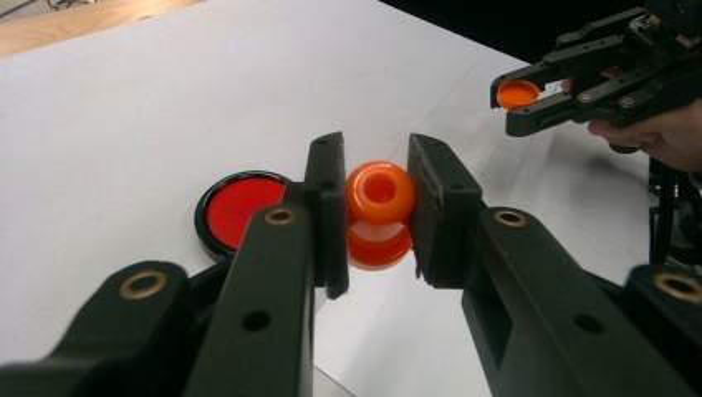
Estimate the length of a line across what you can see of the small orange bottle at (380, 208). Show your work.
Actual size ≈ 3.2 cm
Opposite edges: (380, 161), (380, 268)
Size in pixels = 268 − 161 = 107 px
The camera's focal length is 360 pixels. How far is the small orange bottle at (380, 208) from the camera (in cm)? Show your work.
Distance from the camera = focal length × actual size ÷ size in pixels = 360 × 3.2 ÷ 107 = 10.8 cm
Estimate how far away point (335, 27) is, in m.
0.420
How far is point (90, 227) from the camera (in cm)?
20.0
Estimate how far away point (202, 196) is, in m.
0.229
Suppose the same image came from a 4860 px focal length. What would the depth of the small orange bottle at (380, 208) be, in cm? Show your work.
Distance from the camera = focal length × actual size ÷ size in pixels = 4860 × 3.2 ÷ 107 = 145.3 cm
